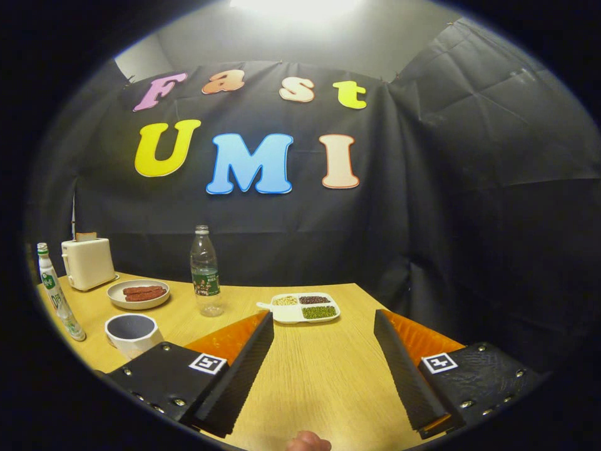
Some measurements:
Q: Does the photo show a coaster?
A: No
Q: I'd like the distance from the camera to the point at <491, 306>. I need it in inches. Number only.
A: 15.7
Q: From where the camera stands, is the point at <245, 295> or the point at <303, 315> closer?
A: point at <303, 315>
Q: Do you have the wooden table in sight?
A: Yes
